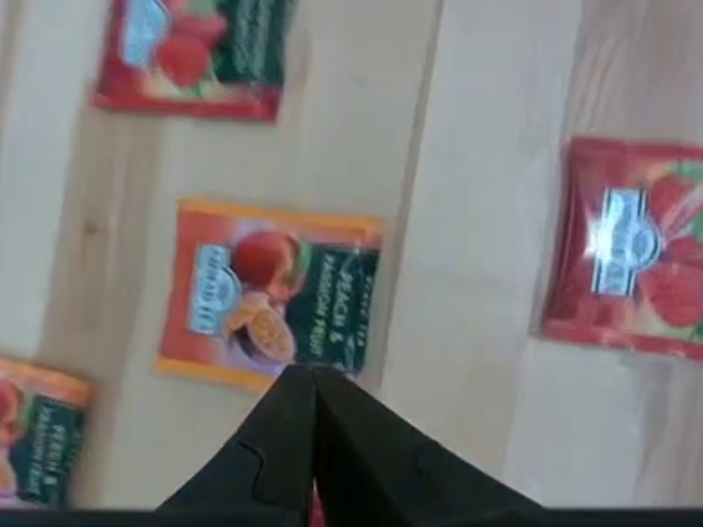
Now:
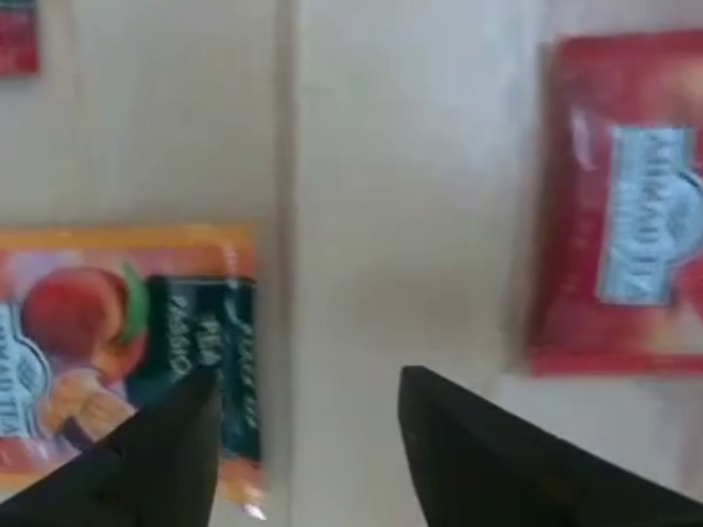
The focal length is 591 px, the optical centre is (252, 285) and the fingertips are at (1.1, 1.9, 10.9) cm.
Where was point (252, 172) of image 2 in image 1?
[387, 192]
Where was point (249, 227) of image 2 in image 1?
[380, 222]
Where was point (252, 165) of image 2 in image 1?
[387, 188]
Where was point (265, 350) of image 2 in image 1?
[378, 297]
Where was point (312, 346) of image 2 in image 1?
[407, 299]
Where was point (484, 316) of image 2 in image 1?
[520, 295]
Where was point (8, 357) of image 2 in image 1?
[216, 279]
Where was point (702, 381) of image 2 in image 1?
[656, 356]
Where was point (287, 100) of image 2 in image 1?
[413, 155]
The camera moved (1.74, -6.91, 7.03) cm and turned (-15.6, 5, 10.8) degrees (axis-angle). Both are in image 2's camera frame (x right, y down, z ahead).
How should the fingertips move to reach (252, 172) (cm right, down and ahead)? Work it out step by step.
Same point in image 1: (387, 192)
Lens distortion: small
Corrected for the turn = (387, 192) rotated by (15.6, -5, -10.8) degrees = (306, -3)
Shift in y = -3 - 172 = -175 px
Pixels from centre = -3 - 285 = -288 px
Depth = (focal length * move down - pixels from centre * move ahead) / shift = (591 * (-6.91) - (-288) * 7.03) / (-175) = (-4083.81 - (-2024.64)) / (-175) = -2059.17 / (-175) = 11.8 cm
Right of the camera = (x - centre x) * depth / focal length = (252 - 252) * 11.8 / 591 = 0.0 cm
Down from the camera = (y - centre y) * depth / focal length = (172 - 285) * 11.8 / 591 = -2.3 cm
From the fingertips = (right, down, depth) - fingertips = (0.0, -2.3, 11.8) - (1.1, 1.9, 10.9) = (-1.1, -4.2, 0.9) cm
Would closing now pinch that exact spot? no
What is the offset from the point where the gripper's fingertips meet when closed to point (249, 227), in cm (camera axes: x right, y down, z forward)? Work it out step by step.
Same point in image 1: (380, 222)
Lens distortion: small
Corrected for the turn = (380, 222) rotated by (15.6, -5, -10.8) degrees = (304, 33)
Shift in y = 33 - 227 = -194 px
Pixels from centre = 33 - 285 = -252 px
Depth = (focal length * move down - pixels from centre * move ahead) / shift = (591 * (-6.91) - (-252) * 7.03) / (-194) = (-4083.81 - (-1771.56)) / (-194) = -2312.25 / (-194) = 11.9 cm
Right of the camera = (x - centre x) * depth / focal length = (249 - 252) * 11.9 / 591 = -0.1 cm
Down from the camera = (y - centre y) * depth / focal length = (227 - 285) * 11.9 / 591 = -1.2 cm
From the fingertips = (right, down, depth) - fingertips = (-0.1, -1.2, 11.9) - (1.1, 1.9, 10.9) = (-1.2, -3.1, 1.0) cm
Would closing now pinch that exact spot? no
